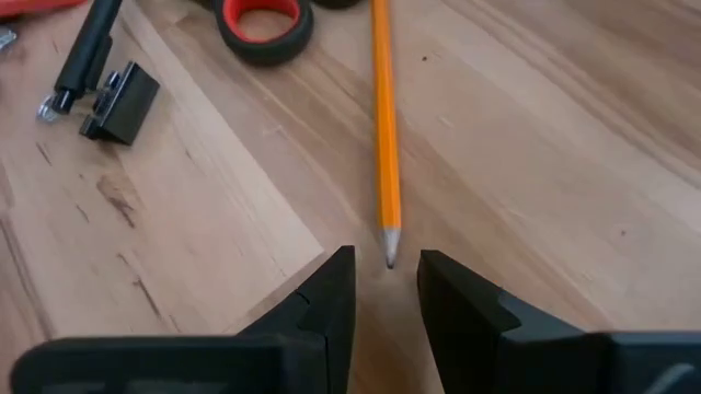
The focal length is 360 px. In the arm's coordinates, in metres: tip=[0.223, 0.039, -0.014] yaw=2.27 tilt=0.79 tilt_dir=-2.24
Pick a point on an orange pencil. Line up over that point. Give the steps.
Orange pencil: at (382, 120)
Where the gripper would land: (393, 261)
Offset right in the picture ≈ -0.002 m
Offset up in the picture ≈ 0.051 m
Picture right, in the arm's axes = (cos(yaw), sin(yaw)) = (cos(2.27), sin(2.27)) = (-0.644, 0.765)
Picture up, in the arm's axes = (-sin(yaw), cos(yaw)) = (-0.765, -0.644)
Move = offset right · picture right + offset up · picture up = -0.002 · (-0.644, 0.765) + 0.051 · (-0.765, -0.644) = (-0.038, -0.034) m
Target = tip + move = (0.223, 0.039) + (-0.038, -0.034) = (0.185, 0.005) m
Length of the move = √((-0.038)² + (-0.034)²) = 0.051 m
Lined up to begin with (within 0.02 m)? 0.051 ≥ 0.02, so no
